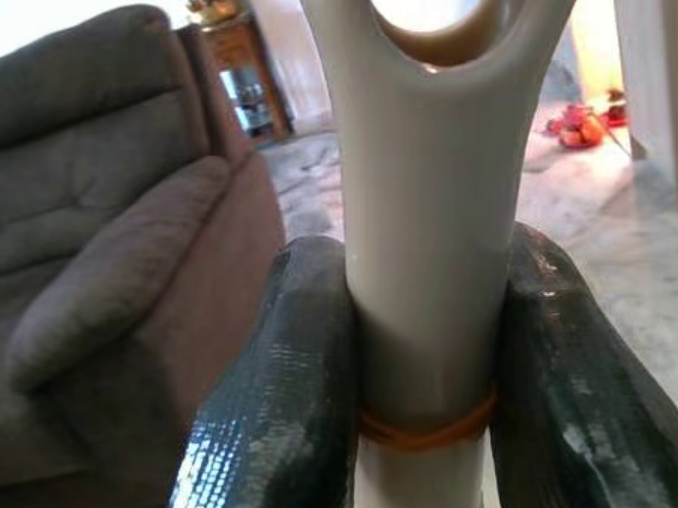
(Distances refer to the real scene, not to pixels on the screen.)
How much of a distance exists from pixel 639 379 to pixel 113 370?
1.008m

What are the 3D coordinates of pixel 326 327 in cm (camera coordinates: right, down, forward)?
(-0.1, 0.8, 6.8)

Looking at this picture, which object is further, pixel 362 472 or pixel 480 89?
pixel 362 472

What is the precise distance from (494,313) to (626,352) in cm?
1.6

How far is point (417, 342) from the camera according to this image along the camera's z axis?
75 mm

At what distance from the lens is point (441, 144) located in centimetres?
6.1

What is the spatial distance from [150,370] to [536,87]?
1003 millimetres

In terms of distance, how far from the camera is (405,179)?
64 millimetres

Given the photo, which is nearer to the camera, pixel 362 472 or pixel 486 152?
pixel 486 152

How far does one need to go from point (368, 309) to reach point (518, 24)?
0.121ft

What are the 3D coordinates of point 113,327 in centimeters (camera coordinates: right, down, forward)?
(-33.2, 10.8, 92.4)

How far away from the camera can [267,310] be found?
77 millimetres

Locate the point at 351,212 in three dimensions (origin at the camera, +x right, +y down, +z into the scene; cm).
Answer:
(0.1, -0.5, 7.1)

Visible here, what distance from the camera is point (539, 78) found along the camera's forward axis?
0.063 m

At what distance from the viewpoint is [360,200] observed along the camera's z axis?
68 mm

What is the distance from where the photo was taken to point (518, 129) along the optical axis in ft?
0.208

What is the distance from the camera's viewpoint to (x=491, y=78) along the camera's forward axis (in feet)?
0.192

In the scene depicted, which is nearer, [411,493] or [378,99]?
[378,99]

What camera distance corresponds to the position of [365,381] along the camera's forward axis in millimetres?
82

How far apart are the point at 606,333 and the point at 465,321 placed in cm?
1.6

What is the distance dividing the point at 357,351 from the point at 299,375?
0.063 ft
